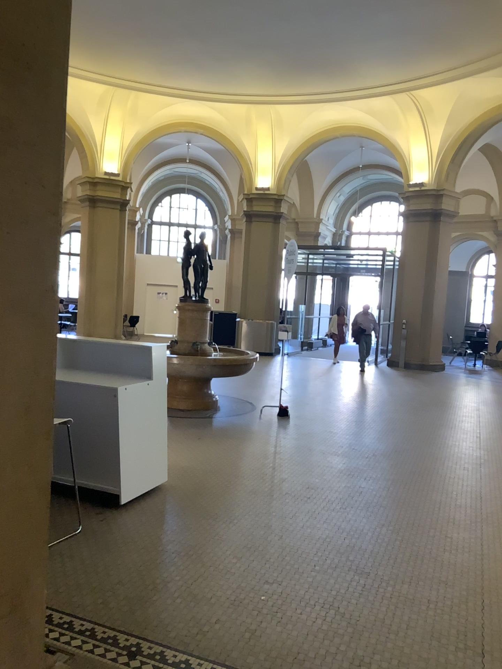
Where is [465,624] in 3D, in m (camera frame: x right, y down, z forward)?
(1.09, 1.51, 2.84)

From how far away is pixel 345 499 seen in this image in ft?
14.7

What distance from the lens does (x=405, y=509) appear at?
4352mm

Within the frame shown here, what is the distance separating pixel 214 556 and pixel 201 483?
50.4 inches

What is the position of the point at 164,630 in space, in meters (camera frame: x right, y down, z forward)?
(-0.40, 1.43, 2.63)

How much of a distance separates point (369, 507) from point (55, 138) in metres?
3.68

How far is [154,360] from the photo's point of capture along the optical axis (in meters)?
4.77

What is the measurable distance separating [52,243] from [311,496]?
11.3 ft

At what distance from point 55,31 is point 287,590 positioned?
2.81 metres

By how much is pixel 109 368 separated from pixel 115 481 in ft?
3.36

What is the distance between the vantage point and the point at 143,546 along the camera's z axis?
3465mm

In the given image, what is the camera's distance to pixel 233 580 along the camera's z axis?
3.11m

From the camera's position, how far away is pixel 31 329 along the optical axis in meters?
1.58

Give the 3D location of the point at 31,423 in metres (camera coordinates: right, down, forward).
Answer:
(-0.62, 0.28, 1.60)

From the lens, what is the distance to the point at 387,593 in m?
3.09

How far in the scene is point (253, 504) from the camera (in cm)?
425

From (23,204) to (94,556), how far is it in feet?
8.12

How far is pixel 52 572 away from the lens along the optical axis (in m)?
3.08
